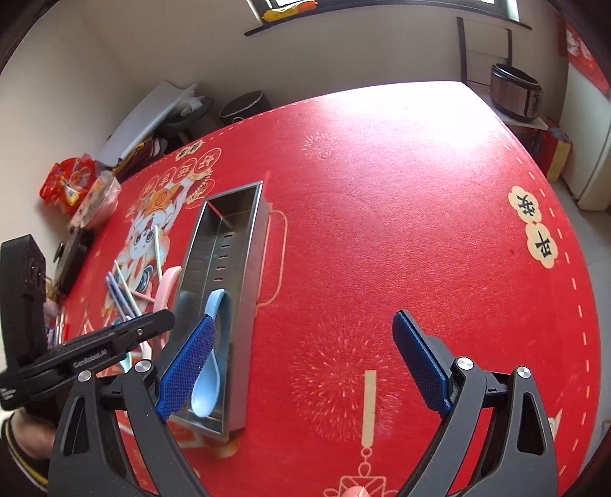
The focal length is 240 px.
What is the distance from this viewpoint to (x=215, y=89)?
982 millimetres

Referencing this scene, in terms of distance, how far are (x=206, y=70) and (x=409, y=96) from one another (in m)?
1.099

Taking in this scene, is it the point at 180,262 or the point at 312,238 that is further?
the point at 180,262

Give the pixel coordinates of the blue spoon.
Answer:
(210, 367)

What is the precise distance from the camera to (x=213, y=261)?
295 mm

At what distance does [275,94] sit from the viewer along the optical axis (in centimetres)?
102.2

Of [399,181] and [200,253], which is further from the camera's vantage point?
[200,253]

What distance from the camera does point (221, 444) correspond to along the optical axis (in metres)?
0.176

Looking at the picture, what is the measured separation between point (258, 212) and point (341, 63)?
1.072m

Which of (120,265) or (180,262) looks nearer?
(180,262)

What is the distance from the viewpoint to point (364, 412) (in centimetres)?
16.0

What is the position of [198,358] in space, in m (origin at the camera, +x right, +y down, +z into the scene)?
(-0.046, 0.047, 0.092)

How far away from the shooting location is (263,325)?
0.231 metres

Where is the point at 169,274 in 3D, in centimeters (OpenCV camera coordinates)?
(-12.2, 1.9, 19.4)

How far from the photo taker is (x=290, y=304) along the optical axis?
23.2 centimetres

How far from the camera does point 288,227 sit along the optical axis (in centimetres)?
28.2

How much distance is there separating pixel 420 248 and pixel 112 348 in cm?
26.7

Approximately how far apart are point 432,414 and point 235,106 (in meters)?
1.269
